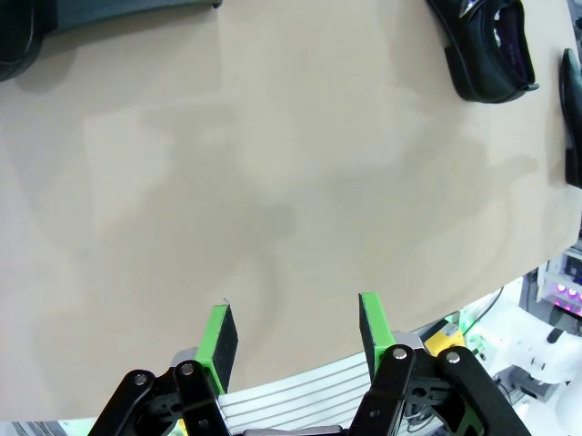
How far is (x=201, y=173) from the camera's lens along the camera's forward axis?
284mm

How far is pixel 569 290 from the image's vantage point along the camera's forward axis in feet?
6.342

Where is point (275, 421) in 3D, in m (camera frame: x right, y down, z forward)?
(-0.032, 0.376, 0.550)

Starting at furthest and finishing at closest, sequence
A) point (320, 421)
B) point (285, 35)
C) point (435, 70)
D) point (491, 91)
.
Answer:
1. point (320, 421)
2. point (435, 70)
3. point (491, 91)
4. point (285, 35)

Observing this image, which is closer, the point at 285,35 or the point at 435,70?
the point at 285,35

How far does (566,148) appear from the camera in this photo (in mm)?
468

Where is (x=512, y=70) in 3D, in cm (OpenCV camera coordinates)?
(23.8, -16.7, 27.5)

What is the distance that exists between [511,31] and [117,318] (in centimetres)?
53.2

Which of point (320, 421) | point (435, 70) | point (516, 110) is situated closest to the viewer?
point (435, 70)

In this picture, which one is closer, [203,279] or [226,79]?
[226,79]

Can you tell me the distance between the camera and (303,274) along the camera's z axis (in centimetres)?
34.0

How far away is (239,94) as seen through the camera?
0.911 feet

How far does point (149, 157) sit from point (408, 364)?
25.8 centimetres

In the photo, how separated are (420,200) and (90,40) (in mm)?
385

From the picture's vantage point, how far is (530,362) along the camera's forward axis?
19.47 inches

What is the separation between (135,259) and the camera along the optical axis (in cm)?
28.0

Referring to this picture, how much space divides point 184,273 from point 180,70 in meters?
0.187

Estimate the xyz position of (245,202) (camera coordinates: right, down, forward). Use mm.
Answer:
(-44, -20, 303)

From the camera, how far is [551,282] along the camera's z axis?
2060mm

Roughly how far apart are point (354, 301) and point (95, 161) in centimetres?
30.7

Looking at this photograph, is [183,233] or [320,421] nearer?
[183,233]

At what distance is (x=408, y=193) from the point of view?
0.361m

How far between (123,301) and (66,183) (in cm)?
12.3
